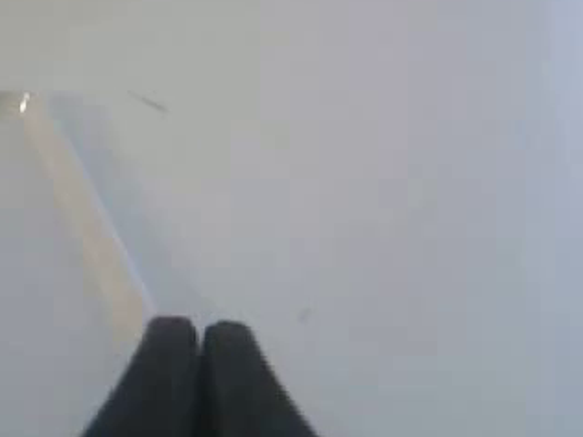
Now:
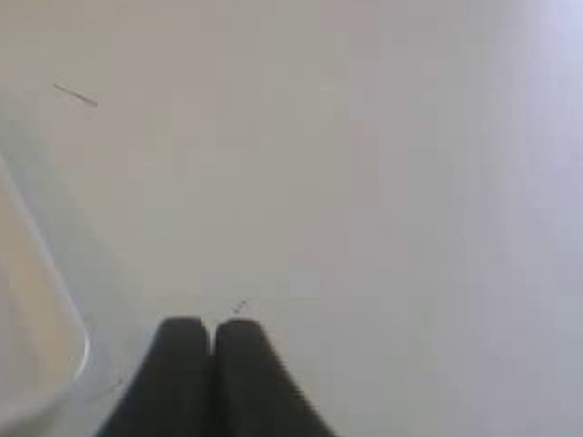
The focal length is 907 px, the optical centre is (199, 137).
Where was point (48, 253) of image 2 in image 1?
[136, 269]
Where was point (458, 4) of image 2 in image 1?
out of view
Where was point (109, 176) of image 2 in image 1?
[184, 186]
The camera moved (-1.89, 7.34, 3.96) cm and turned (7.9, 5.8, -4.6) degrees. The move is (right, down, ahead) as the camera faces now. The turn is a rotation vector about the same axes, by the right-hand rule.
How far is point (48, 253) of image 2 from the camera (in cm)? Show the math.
In image 1: (136, 269)
Lens distortion: small
Without the rotation = (136, 269) rotated by (-7.9, -5.8, 4.6) degrees = (23, 393)
Parallax in y = 393 - 253 = 140 px
Pixels from centre = 393 - 137 = 256 px
Depth = (focal length * move down - pixels from centre * move ahead) / parallax = (907 * 7.34 - 256 * 3.96) / 140 = (6657.38 - 1013.76) / 140 = 5643.62 / 140 = 40.3 cm
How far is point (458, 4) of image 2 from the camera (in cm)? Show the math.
In image 1: out of view, so can't triangulate
Estimated depth ≈ 61.0 cm
